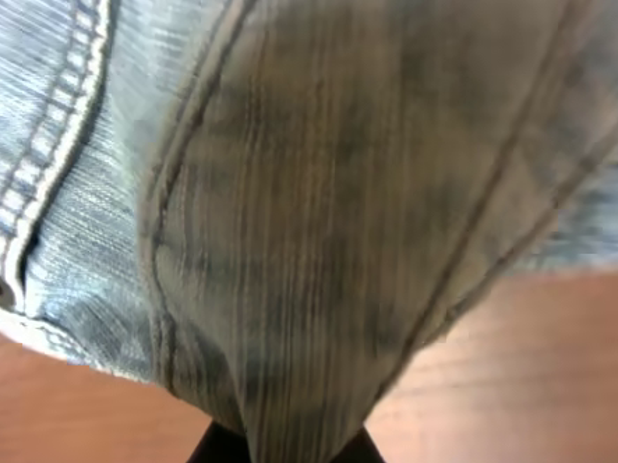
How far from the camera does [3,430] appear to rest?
18.7 centimetres

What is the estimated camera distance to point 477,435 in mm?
148

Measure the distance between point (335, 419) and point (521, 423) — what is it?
3.91 inches

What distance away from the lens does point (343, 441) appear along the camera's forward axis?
0.212 ft

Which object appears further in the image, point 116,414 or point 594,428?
point 116,414

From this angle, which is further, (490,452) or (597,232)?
(490,452)

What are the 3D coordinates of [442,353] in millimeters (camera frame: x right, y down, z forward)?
(40, 37, 139)

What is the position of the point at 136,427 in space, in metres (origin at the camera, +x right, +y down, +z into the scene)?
(-0.068, 0.077, 0.173)

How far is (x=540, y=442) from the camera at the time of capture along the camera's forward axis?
0.476 ft

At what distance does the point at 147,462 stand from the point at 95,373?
0.04 meters

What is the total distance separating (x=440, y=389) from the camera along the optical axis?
0.14 meters

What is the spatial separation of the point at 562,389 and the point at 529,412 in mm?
12

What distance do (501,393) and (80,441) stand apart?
16.4cm

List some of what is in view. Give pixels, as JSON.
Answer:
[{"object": "denim", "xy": [304, 195]}]

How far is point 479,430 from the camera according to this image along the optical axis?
147 millimetres

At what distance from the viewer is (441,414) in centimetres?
14.7

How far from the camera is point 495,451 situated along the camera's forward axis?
149 mm

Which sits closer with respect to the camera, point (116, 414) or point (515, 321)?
point (515, 321)
